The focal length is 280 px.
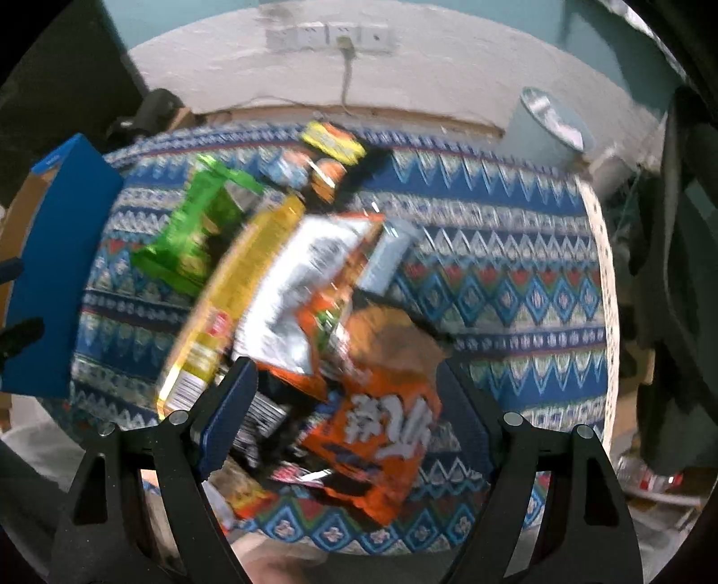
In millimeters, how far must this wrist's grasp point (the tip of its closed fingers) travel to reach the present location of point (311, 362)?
45

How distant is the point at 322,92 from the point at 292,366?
33.58 inches

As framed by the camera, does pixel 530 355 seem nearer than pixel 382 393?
No

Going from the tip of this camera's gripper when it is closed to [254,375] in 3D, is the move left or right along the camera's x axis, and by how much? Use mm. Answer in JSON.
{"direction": "left", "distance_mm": 38}

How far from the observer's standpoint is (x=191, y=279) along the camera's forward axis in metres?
0.21

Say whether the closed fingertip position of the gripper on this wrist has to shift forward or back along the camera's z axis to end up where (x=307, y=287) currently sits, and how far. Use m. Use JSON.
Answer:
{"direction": "forward", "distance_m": 0.057}

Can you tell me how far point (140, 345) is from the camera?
21.0cm

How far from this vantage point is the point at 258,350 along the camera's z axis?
0.560 feet

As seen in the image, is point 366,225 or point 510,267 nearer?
point 366,225

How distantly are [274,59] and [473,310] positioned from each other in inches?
32.92

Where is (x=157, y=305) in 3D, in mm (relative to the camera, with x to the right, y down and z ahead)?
(-185, 14, 225)

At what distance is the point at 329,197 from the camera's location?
0.23 m

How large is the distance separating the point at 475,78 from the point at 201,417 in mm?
905

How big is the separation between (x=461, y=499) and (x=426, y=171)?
1.006ft

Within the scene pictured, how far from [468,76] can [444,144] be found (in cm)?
59.5

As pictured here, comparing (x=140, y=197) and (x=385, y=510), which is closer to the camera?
(x=385, y=510)

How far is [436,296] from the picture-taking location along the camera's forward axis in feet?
0.78

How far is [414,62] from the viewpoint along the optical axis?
0.55m

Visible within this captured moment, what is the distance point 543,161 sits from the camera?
0.52 meters

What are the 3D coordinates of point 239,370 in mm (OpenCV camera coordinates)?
(-40, 29, 94)

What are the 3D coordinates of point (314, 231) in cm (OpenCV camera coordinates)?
(-2.4, -4.5, 20.1)

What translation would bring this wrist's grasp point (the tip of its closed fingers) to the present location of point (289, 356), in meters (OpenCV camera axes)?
(-0.037, 0.004, 0.037)

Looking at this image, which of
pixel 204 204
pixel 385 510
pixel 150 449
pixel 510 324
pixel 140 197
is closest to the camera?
pixel 150 449

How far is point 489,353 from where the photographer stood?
22.0 centimetres

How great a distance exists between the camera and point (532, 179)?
245 mm

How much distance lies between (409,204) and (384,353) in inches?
6.07

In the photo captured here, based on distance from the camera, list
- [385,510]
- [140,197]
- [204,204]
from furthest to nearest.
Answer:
1. [140,197]
2. [204,204]
3. [385,510]
